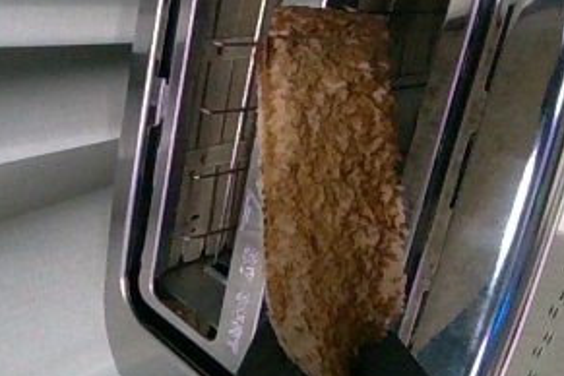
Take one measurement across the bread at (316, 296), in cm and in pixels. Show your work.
Real size ≈ 1.5 cm
Edges: (268, 298), (402, 293)
Apparent size = √((402 - 268)² + (298 - 293)²) = 134 px
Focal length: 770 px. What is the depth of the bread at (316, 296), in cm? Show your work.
Distance = focal length · real size / apparent size = 770 · 1.5 / 134 = 8.6 cm
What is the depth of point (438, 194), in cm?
19.0
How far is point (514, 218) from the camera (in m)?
0.18
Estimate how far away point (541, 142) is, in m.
0.17
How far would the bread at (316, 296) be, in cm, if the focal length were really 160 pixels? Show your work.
Distance = focal length · real size / apparent size = 160 · 1.5 / 134 = 1.8 cm
